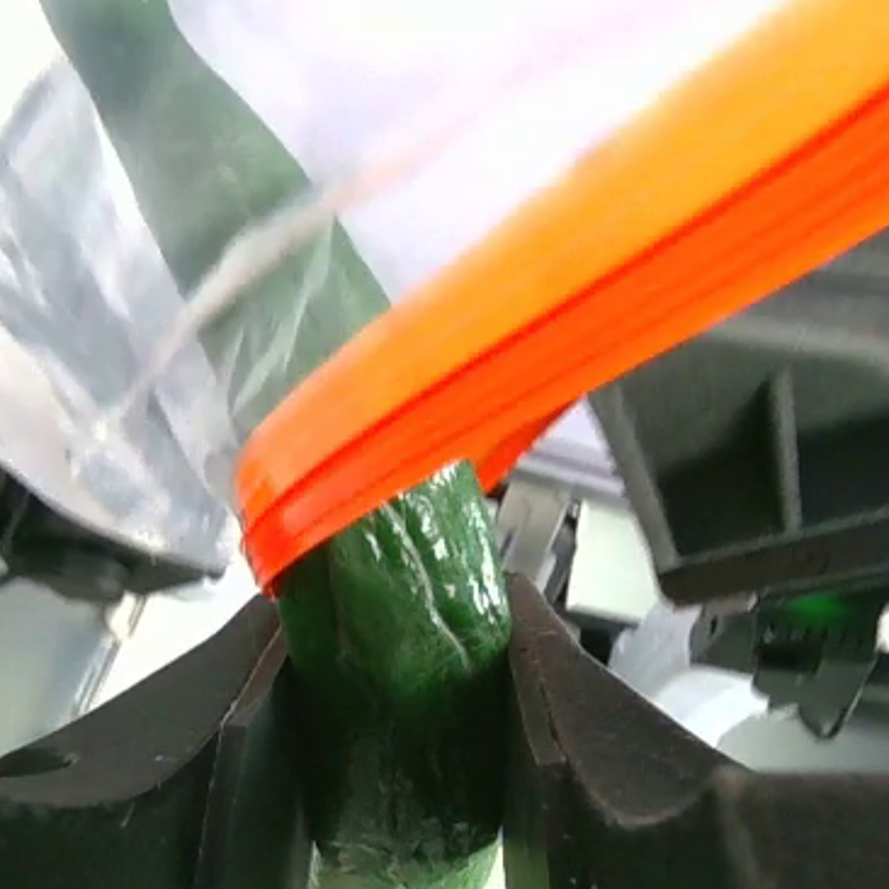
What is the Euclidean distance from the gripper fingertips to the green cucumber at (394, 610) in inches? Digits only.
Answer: 1.9
